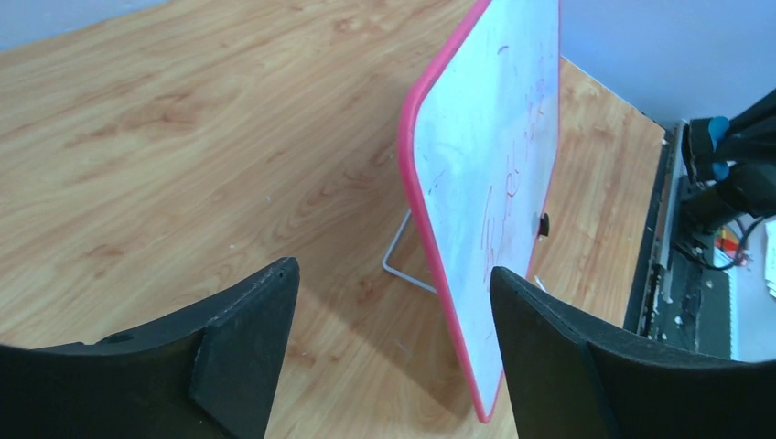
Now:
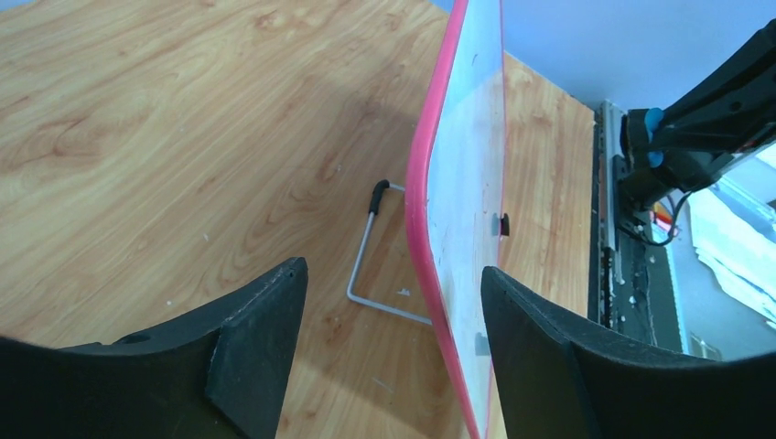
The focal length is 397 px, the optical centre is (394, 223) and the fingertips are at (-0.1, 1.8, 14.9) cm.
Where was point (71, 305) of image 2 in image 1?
[160, 236]
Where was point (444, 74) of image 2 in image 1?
[449, 47]
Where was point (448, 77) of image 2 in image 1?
[453, 49]
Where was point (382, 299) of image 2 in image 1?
[415, 274]
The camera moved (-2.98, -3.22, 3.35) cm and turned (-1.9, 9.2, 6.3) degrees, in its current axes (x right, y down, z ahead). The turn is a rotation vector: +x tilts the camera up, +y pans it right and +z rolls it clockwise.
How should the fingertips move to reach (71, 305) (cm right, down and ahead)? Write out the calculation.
Same point in image 1: (160, 236)
Lens distortion: small
Without the rotation = (160, 236) rotated by (1.9, -9.2, -6.3) degrees = (67, 256)
Disparity in y = 256 - 305 = -49 px
Pixels from centre = 256 - 223 = 33 px
Depth = (focal length * move down - pixels from centre * move ahead) / disparity = (397 * (-3.22) - 33 * 3.35) / (-49) = (-1278.34 - 110.55) / (-49) = -1388.89 / (-49) = 28.3 cm
Right of the camera: about -23.4 cm
Down from the camera: about 6.0 cm
From the fingertips = (right, down, depth) - fingertips = (-23.4, 6.0, 28.3) - (-0.1, 1.8, 14.9) = (-23.3, 4.2, 13.4) cm
Between the fingers? no
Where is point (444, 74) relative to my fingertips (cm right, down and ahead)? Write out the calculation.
Same point in image 1: (449, 47)
Lens distortion: small
Without the rotation = (449, 47) rotated by (1.9, -9.2, -6.3) degrees = (365, 30)
Disparity in x = 365 - 444 = -79 px
Pixels from centre = 365 - 394 = -29 px
Depth = (focal length * move right - pixels from centre * move ahead) / disparity = (397 * (-2.98) - (-29) * 3.35) / (-79) = (-1183.06 - (-97.15)) / (-79) = -1085.91 / (-79) = 13.7 cm
Right of the camera = (x - centre x) * depth / focal length = (444 - 394) * 13.7 / 397 = 1.7 cm
Down from the camera = (y - centre y) * depth / focal length = (74 - 223) * 13.7 / 397 = -5.1 cm
From the fingertips = (right, down, depth) - fingertips = (1.7, -5.1, 13.7) - (-0.1, 1.8, 14.9) = (1.8, -6.9, -1.2) cm
Between the fingers? no
